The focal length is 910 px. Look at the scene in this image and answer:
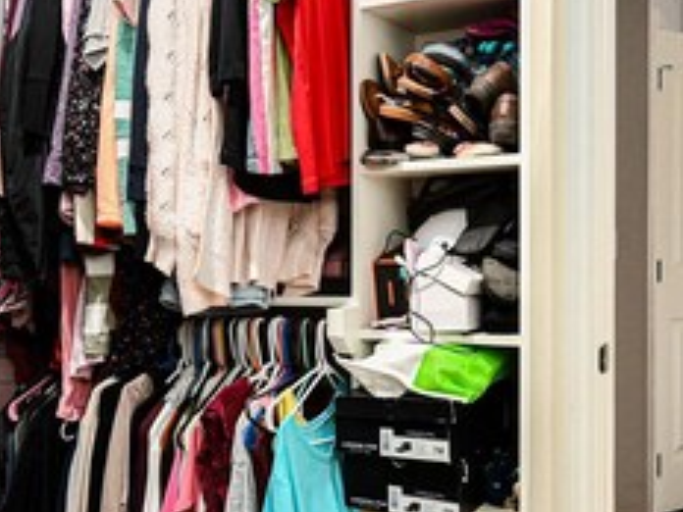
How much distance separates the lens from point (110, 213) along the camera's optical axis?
1832 millimetres

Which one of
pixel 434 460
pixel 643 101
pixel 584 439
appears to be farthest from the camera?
pixel 643 101

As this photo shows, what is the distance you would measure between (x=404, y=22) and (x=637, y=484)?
8.48ft

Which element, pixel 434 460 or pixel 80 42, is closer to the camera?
pixel 434 460

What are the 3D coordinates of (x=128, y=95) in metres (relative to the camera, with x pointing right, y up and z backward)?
(-0.44, 0.33, -1.85)

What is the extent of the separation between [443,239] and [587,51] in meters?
0.51

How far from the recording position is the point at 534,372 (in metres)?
1.69

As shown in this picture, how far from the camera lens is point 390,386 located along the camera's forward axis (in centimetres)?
166

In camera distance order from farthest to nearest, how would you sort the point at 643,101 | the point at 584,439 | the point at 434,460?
the point at 643,101 > the point at 584,439 > the point at 434,460

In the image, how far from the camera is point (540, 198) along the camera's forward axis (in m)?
1.70

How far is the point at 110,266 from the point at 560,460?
1.04m

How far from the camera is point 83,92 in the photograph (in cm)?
190

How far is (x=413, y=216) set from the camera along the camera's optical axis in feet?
6.42

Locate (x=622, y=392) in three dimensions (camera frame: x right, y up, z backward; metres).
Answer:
(1.16, -0.56, -3.88)

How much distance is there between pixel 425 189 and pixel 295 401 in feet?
1.75

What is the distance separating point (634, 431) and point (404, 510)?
8.01 ft

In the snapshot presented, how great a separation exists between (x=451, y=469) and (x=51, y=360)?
1155 mm

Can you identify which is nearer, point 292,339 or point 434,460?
point 434,460

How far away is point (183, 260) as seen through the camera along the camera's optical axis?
1.80 meters

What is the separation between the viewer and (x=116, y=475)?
1.87 m

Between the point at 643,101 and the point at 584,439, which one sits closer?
the point at 584,439

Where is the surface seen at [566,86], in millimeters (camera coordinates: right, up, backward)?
(448, 341, -1851)

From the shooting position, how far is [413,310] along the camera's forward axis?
1740 mm
